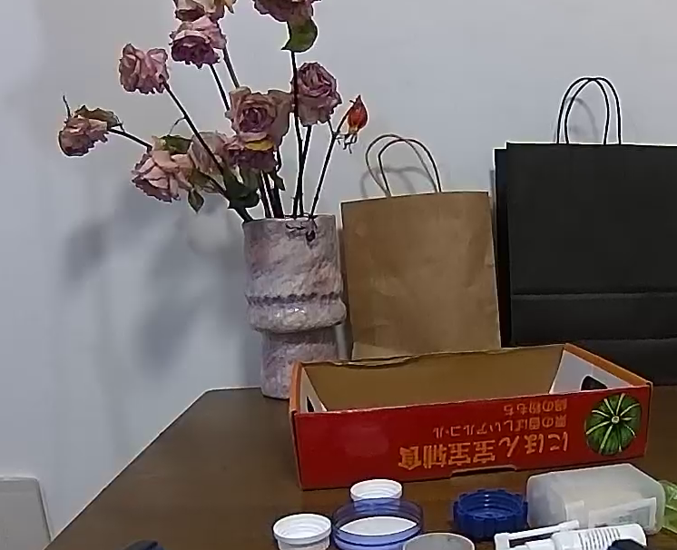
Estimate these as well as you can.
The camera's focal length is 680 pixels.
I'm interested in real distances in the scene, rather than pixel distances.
From the spot at <259, 536> to the spot at <661, 312> it is 627 mm.
The spot at <661, 312> is at a depth of 835 mm.
In the comparison between the spot at <259, 536> and the spot at <130, 58>, the closer to the camera is the spot at <259, 536>.
